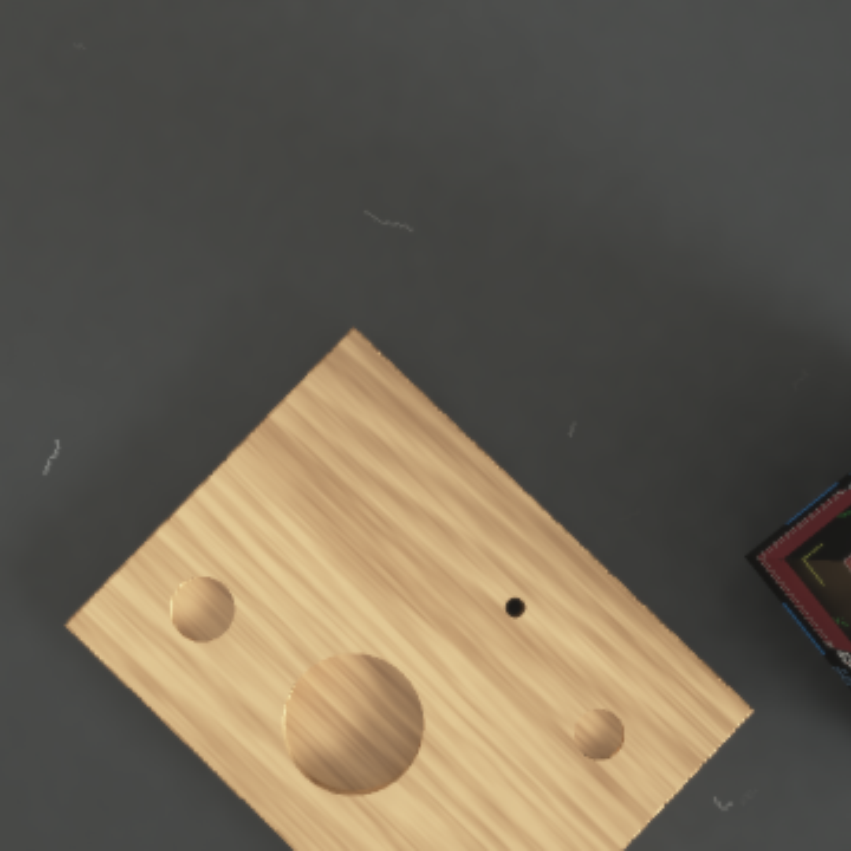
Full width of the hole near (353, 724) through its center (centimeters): 3.0 cm
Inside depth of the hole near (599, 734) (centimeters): 0.3 cm
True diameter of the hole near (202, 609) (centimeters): 1.4 cm
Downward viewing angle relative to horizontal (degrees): 86°
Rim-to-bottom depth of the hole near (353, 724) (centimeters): 0.8 cm
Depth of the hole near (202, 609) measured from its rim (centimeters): 0.4 cm
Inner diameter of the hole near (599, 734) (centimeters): 1.1 cm
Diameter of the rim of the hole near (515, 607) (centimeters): 0.4 cm
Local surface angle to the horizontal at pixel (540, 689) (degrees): 0°
